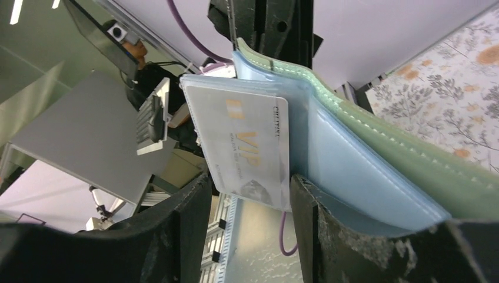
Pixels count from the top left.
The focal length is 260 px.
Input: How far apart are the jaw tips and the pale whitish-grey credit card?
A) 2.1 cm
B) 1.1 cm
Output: A) 2.1 cm
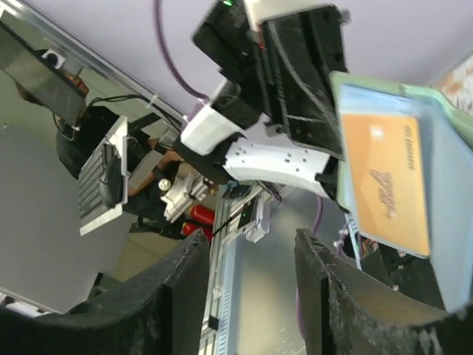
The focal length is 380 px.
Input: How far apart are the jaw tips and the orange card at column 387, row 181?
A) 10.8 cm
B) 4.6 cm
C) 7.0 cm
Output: A) 10.8 cm
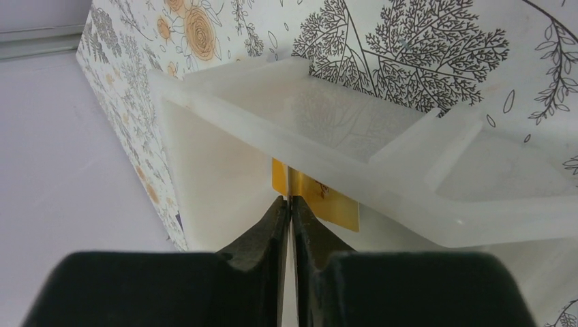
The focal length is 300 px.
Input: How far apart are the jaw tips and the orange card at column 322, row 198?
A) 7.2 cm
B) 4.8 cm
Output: B) 4.8 cm
